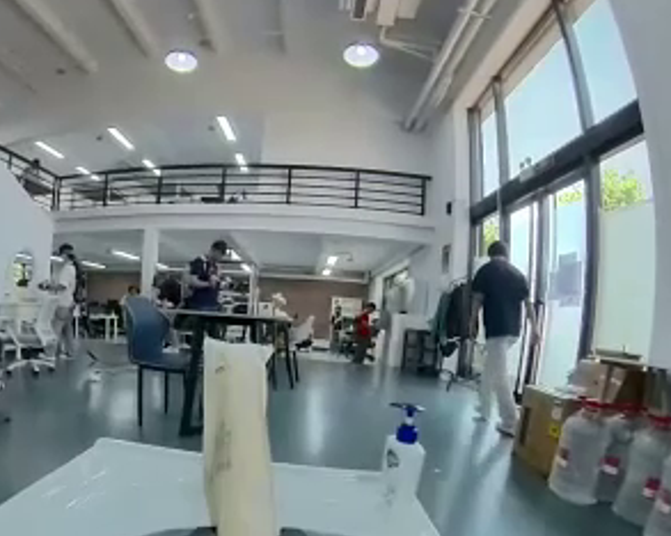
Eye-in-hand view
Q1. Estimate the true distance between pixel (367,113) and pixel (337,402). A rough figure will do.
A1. They're about 5.6 m apart.

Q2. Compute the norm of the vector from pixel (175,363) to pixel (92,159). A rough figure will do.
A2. Roughly 7.0 m in a straight line.

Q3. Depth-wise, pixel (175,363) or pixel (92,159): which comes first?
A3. Pixel (175,363).

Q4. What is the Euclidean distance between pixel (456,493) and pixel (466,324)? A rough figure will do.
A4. Just about 3.2 m.

